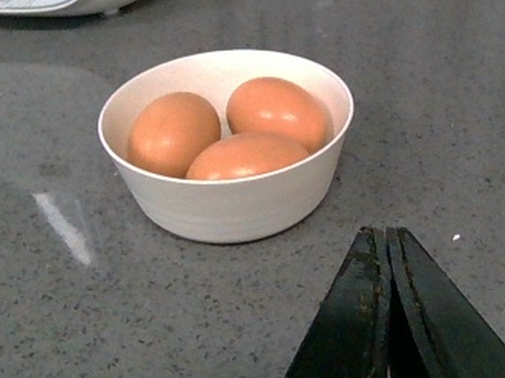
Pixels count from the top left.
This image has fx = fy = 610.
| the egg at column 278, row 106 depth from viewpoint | 297 millimeters |
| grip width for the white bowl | 103 millimeters |
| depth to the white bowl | 248 millimeters |
